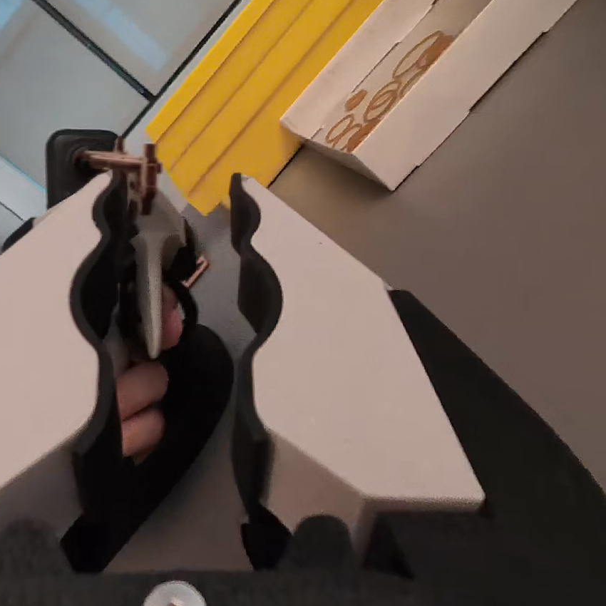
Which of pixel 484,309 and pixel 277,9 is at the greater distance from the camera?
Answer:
pixel 277,9
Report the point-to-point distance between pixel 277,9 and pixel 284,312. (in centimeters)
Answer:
42
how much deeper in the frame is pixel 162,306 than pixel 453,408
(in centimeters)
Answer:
15
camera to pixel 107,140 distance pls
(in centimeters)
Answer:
30
